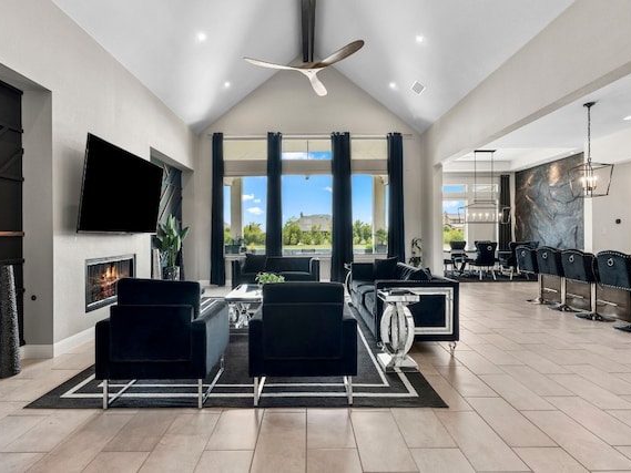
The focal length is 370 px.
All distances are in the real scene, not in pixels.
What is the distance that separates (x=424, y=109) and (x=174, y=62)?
16.4 feet

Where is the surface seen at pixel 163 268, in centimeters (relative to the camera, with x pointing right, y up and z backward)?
(-295, -62, -715)

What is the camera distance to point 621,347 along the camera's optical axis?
14.0 ft

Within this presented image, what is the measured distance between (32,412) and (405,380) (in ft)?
9.52

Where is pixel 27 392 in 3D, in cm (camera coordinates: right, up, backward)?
(-236, -128, -299)

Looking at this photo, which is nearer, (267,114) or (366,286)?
(366,286)

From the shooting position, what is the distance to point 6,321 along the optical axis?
3.32m

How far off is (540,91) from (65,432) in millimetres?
5746

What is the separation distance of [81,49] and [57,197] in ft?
5.95

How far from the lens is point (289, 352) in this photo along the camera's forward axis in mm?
2803

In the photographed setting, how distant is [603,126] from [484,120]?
9.67 feet

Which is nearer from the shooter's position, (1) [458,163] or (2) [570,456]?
(2) [570,456]

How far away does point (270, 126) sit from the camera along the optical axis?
8.86m

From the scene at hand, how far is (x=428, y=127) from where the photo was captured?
28.4 feet

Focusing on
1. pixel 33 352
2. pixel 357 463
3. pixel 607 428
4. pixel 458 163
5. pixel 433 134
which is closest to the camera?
pixel 357 463

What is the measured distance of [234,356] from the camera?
12.8 feet

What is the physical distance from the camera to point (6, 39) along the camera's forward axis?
3.21 m

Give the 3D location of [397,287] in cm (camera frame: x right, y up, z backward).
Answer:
(89, -56, -409)

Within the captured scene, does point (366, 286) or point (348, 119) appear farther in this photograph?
point (348, 119)

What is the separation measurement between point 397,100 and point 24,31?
22.0ft

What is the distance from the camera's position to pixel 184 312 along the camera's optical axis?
8.97 feet

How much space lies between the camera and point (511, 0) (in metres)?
4.24

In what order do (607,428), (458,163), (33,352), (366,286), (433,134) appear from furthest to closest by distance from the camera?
(458,163) > (433,134) > (366,286) > (33,352) > (607,428)
